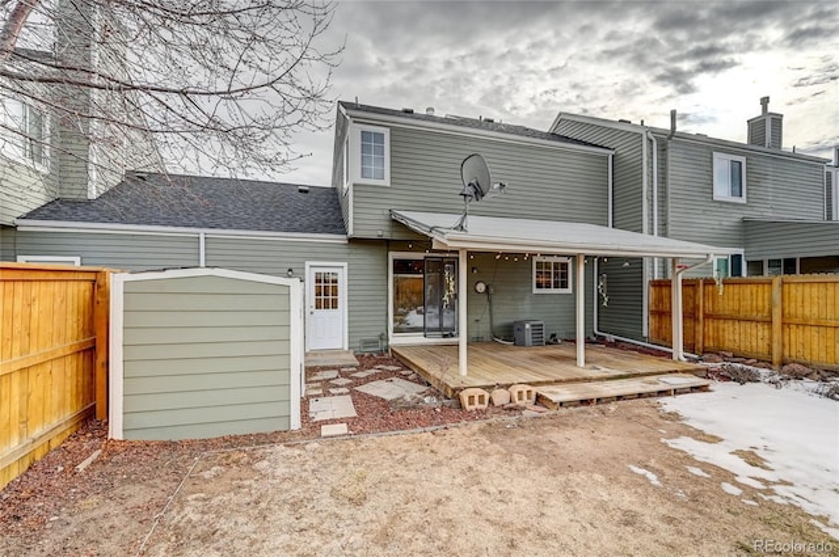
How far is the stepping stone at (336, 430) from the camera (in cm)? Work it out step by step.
Opposite edges: (320, 431), (348, 428)
Real size ≈ 31.4 cm
Size in pixels = √((348 - 320)² + (431 - 428)²) = 28 px
Focal length ≈ 360 px
Distance from the camera = focal length · real size / size in pixels = 360 · 31.4 / 28 = 403.7 cm
